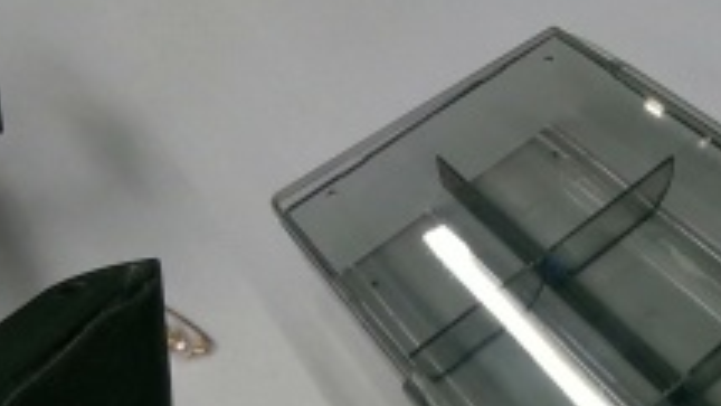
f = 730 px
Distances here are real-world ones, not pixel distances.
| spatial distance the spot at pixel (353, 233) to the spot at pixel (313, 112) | 92 mm. |
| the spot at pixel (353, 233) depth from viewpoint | 270 mm. |
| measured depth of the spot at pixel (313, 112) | 343 mm. |
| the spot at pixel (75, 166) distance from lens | 363 mm. |
